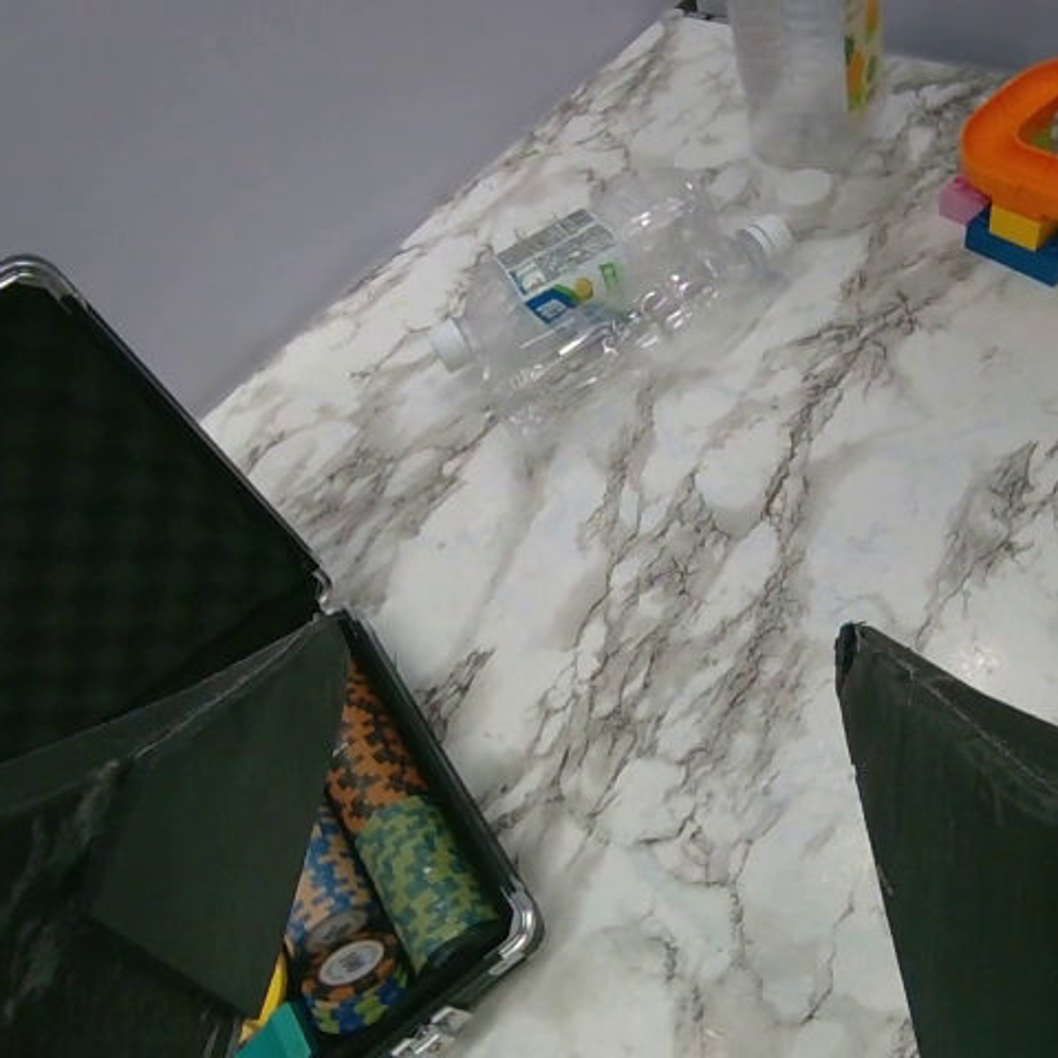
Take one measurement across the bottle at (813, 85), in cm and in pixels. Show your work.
Physical size ≈ 9.1 cm
Edge pixels: (743, 85), (880, 85)
Apparent size = 880 - 743 = 137 px
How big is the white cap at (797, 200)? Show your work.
Physical size ≈ 3.7 cm
Edge pixels: (776, 200), (832, 200)
Apparent size = 832 - 776 = 56 px
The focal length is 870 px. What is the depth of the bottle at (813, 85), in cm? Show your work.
Distance from the camera = focal length * physical size / apparent size = 870 * 9.1 / 137 = 57.8 cm
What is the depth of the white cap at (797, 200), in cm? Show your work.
Distance from the camera = focal length * physical size / apparent size = 870 * 3.7 / 56 = 57.5 cm
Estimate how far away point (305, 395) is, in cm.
61.9
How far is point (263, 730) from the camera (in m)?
0.117
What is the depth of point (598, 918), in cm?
37.8
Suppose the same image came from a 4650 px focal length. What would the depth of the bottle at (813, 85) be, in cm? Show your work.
Distance from the camera = focal length * physical size / apparent size = 4650 * 9.1 / 137 = 308.9 cm
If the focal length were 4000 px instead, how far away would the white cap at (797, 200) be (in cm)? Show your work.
Distance from the camera = focal length * physical size / apparent size = 4000 * 3.7 / 56 = 264.3 cm
